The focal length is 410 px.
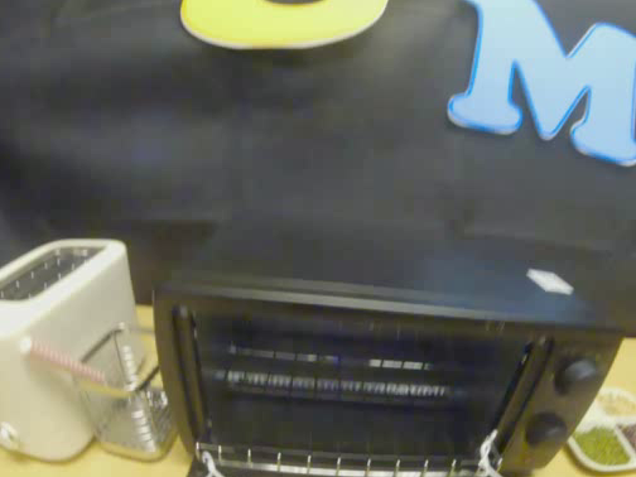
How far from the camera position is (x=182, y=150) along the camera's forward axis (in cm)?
53.5

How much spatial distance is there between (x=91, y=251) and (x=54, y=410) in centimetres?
20.5

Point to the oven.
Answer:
(379, 374)

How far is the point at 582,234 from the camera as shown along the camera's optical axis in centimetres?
55.7

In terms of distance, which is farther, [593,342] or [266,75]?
[266,75]

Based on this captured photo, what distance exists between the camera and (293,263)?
30.4 centimetres

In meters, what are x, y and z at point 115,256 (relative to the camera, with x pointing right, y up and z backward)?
(-0.221, -0.012, -0.403)

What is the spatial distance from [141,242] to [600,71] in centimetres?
78.2

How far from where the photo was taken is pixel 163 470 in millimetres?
302

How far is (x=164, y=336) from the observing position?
25.9cm

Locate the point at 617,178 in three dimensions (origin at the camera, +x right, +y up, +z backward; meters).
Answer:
(0.478, 0.143, -0.526)

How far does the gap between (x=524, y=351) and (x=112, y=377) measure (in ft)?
1.292

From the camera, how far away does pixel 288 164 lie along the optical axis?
542 mm

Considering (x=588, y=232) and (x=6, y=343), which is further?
(x=588, y=232)

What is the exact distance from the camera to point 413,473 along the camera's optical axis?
275 millimetres

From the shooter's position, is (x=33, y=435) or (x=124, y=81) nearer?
(x=33, y=435)

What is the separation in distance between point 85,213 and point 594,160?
795 millimetres

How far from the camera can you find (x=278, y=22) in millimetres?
483
